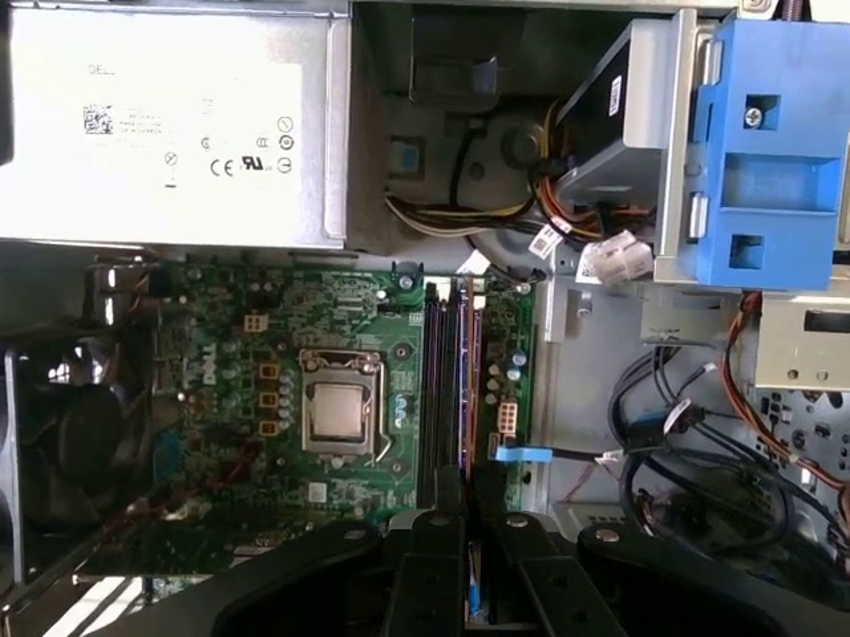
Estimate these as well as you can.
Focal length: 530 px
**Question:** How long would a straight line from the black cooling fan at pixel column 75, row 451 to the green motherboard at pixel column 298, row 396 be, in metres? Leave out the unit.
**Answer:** 0.129

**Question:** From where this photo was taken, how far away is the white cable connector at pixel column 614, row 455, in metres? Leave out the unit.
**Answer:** 0.317

